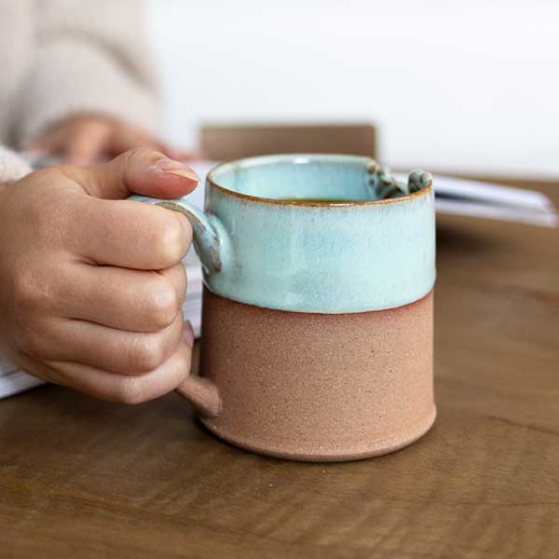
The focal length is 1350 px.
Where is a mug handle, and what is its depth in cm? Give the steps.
Pixel: (211, 265)
Edges: (190, 202), (207, 416)
Span in pixels = sqrt((207 - 190)**2 + (416 - 202)**2) = 215 px
Physical span ~ 7.8 cm
Depth = focal length * physical span / span in pixels = 1350 * 7.8 / 215 = 49.0 cm
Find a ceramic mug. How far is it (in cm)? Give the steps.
Pixel: (314, 306)
Edges: (303, 155), (325, 459)
Span in pixels = sqrt((325 - 303)**2 + (459 - 155)**2) = 305 px
Physical span ~ 11.0 cm
Depth = focal length * physical span / span in pixels = 1350 * 11.0 / 305 = 48.7 cm
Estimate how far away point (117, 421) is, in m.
0.53
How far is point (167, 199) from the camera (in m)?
0.49
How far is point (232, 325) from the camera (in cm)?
49.3
